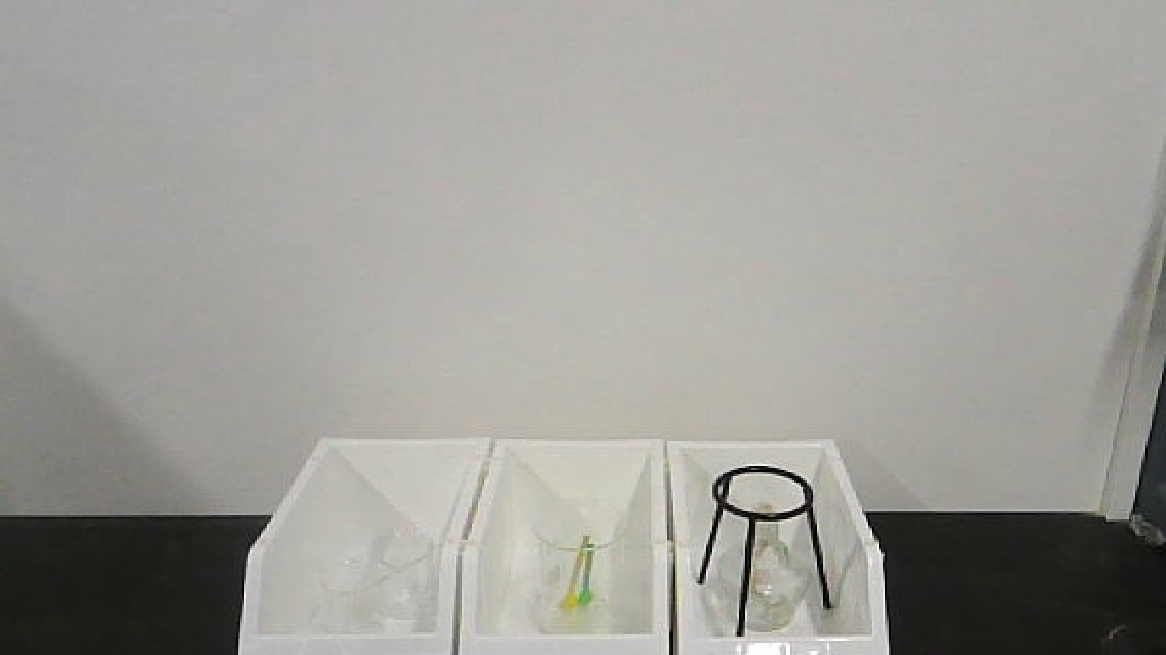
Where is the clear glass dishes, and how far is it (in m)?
(384, 590), 0.863 m
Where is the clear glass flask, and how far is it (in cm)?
(772, 565), 85.1 cm
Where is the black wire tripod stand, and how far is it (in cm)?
(721, 502), 93.3 cm
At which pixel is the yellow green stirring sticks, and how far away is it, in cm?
(579, 592), 85.6 cm
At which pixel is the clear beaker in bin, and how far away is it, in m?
(575, 588), 0.861 m
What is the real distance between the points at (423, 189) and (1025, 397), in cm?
59.8
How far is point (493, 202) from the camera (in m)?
0.89
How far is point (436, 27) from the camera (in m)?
0.84
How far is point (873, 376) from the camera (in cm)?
96.2
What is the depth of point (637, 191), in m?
0.90
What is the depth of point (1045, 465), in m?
1.01
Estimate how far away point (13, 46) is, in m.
0.83
